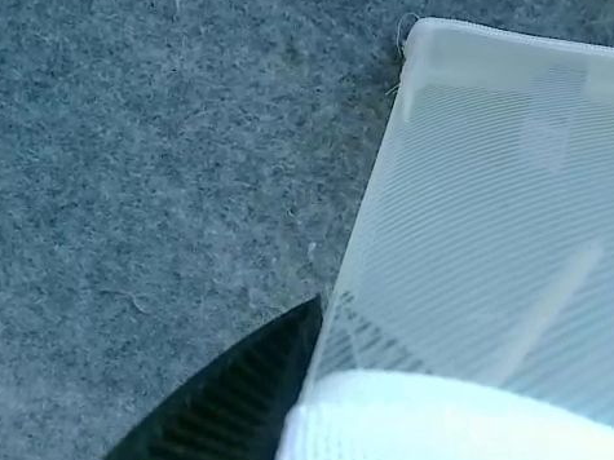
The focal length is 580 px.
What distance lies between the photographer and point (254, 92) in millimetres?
251

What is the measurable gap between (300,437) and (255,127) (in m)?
0.18

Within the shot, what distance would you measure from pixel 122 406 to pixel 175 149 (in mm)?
120

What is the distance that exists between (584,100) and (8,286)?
0.26 metres

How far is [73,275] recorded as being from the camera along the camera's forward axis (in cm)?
26.4

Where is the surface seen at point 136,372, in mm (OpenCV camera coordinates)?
(-77, 64, 270)

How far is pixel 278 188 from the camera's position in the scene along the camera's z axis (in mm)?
257

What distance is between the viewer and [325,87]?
25.0 centimetres

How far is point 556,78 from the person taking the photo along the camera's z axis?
0.804 feet

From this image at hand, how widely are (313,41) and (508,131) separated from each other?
9.1cm

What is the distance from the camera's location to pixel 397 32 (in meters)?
0.25

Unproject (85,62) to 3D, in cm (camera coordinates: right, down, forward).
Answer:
(-9.2, -7.0, 25.1)

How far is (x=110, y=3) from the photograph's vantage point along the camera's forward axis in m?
0.25

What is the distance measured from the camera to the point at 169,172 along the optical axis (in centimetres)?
25.7

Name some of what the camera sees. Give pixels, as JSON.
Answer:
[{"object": "mesh pouch", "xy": [550, 246]}]
